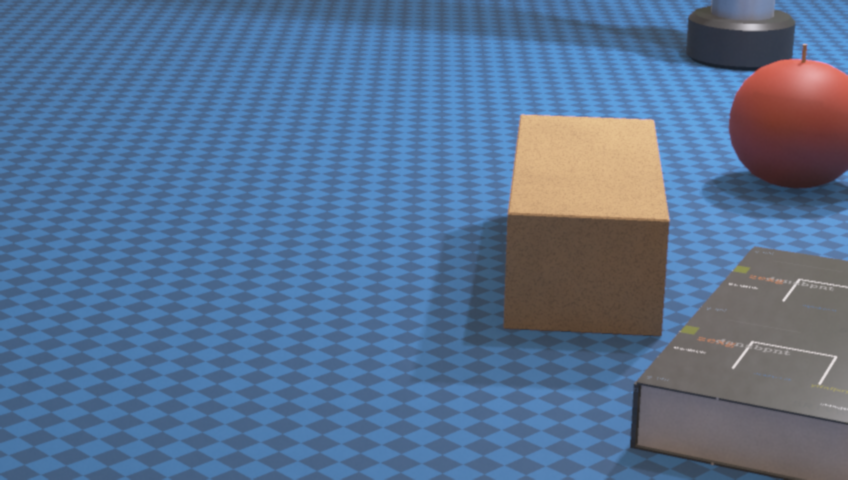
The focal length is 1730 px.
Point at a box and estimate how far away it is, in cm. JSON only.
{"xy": [586, 227], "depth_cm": 76.4}
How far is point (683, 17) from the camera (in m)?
1.456
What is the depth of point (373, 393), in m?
0.714
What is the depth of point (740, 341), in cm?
70.1
